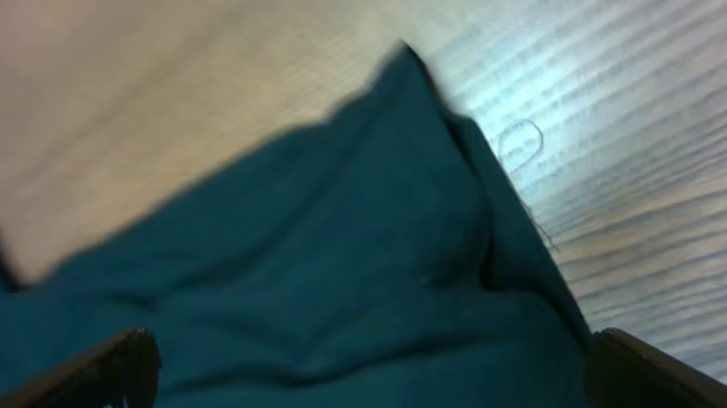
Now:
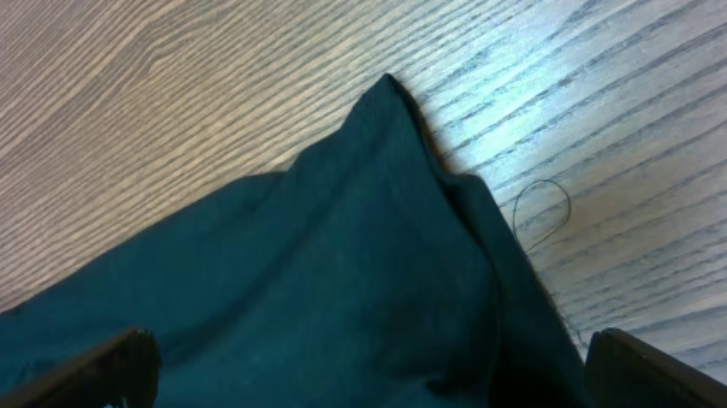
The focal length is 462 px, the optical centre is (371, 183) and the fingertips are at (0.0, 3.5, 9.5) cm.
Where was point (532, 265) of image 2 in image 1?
[513, 186]
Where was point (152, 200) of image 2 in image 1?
[207, 150]
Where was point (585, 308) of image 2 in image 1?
[555, 217]
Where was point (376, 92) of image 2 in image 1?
[392, 58]
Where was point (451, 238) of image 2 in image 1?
[452, 165]
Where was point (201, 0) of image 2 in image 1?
out of view
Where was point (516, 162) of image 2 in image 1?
[501, 106]
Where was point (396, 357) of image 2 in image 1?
[408, 263]
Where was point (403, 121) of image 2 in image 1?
[416, 77]
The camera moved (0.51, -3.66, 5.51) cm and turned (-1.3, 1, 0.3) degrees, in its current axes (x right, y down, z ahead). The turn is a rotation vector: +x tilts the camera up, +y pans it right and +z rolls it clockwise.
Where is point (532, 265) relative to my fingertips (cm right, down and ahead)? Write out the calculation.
Match in image 1: (513, 186)
Lens distortion: small
Without the rotation = (513, 186) rotated by (1.3, -1, -0.3) degrees = (504, 175)
Disparity in y = 175 - 265 = -90 px
Pixels from centre = 175 - 183 = -8 px
Depth = (focal length * move down - pixels from centre * move ahead) / disparity = (462 * (-3.66) - (-8) * 5.51) / (-90) = (-1690.92 - (-44.08)) / (-90) = -1646.84 / (-90) = 18.3 cm
Right of the camera = (x - centre x) * depth / focal length = (532 - 371) * 18.3 / 462 = 6.4 cm
Down from the camera = (y - centre y) * depth / focal length = (265 - 183) * 18.3 / 462 = 3.2 cm
Offset = (right, down, depth) - fingertips = (6.4, 3.2, 18.3) - (0.0, 3.5, 9.5) = (6.4, -0.3, 8.8) cm
Between the fingers? no
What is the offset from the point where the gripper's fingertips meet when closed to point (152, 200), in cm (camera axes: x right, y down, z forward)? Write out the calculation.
Match in image 1: (207, 150)
Lens distortion: small
Without the rotation = (207, 150) rotated by (1.3, -1, -0.3) degrees = (197, 140)
Disparity in y = 140 - 200 = -60 px
Pixels from centre = 140 - 183 = -43 px
Depth = (focal length * move down - pixels from centre * move ahead) / disparity = (462 * (-3.66) - (-43) * 5.51) / (-60) = (-1690.92 - (-236.93)) / (-60) = -1453.99 / (-60) = 24.2 cm
Right of the camera = (x - centre x) * depth / focal length = (152 - 371) * 24.2 / 462 = -11.5 cm
Down from the camera = (y - centre y) * depth / focal length = (200 - 183) * 24.2 / 462 = 0.9 cm
Offset = (right, down, depth) - fingertips = (-11.5, 0.9, 24.2) - (0.0, 3.5, 9.5) = (-11.5, -2.6, 14.7) cm
Between the fingers? no
